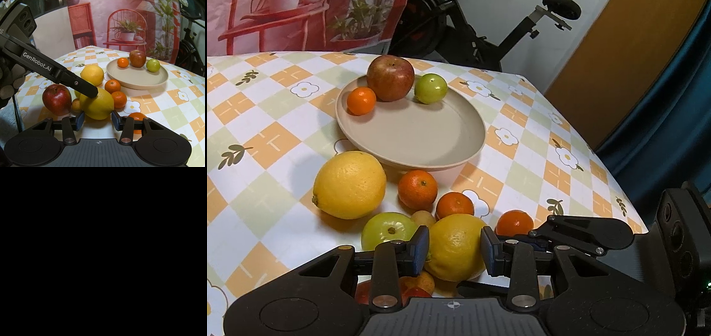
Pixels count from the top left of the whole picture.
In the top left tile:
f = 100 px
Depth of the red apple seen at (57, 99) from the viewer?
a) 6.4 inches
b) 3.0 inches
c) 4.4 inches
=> a
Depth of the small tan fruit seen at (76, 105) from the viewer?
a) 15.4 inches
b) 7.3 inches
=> b
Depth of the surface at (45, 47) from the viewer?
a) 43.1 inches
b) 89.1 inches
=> a
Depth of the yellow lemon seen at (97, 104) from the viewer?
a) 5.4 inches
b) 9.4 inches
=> a
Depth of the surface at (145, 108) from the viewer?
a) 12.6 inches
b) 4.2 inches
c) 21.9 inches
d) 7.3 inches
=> d
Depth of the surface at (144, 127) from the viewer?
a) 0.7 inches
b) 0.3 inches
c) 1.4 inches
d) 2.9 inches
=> d
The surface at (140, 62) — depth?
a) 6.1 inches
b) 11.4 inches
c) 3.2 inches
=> b
